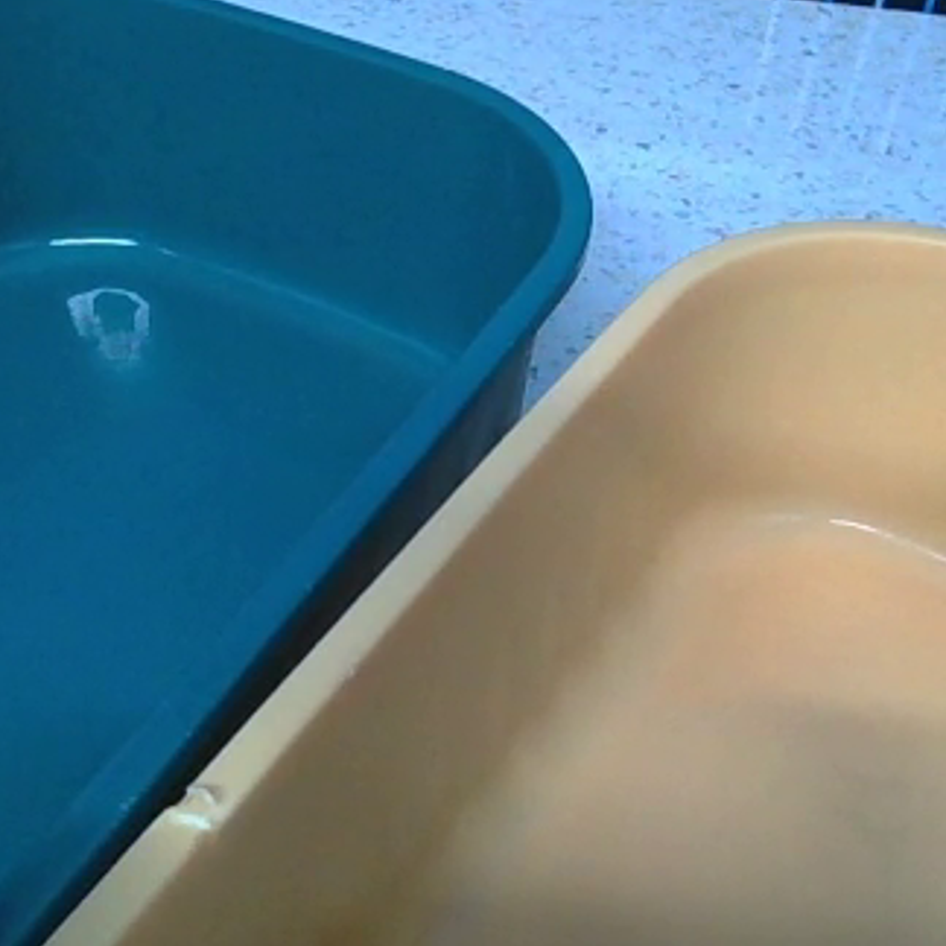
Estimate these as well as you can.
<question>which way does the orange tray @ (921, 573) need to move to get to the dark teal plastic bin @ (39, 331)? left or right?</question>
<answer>Left</answer>
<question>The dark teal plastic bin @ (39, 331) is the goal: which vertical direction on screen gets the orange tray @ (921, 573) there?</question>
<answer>Up</answer>
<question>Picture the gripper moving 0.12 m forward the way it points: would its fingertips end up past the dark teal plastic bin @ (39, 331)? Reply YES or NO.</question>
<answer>NO</answer>
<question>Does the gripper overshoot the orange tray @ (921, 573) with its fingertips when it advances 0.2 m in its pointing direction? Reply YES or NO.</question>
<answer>YES</answer>
